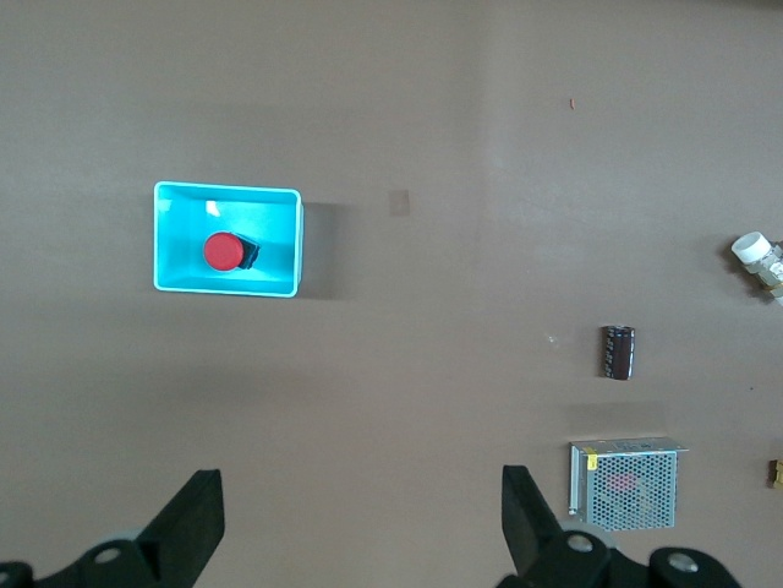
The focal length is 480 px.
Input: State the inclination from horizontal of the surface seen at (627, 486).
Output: 3°
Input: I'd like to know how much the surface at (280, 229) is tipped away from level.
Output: 1°
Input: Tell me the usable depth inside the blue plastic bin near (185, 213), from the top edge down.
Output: 7 centimetres
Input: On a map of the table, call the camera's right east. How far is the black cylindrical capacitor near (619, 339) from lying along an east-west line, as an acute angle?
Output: 88°
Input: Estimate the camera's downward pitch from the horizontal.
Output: 84°
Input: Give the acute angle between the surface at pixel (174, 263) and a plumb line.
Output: 7°
